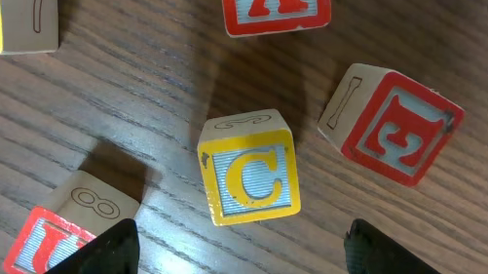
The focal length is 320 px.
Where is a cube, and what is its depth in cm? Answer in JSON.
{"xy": [390, 122], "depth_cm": 9.7}
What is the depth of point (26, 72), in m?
0.121
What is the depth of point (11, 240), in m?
0.139
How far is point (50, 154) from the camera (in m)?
0.129
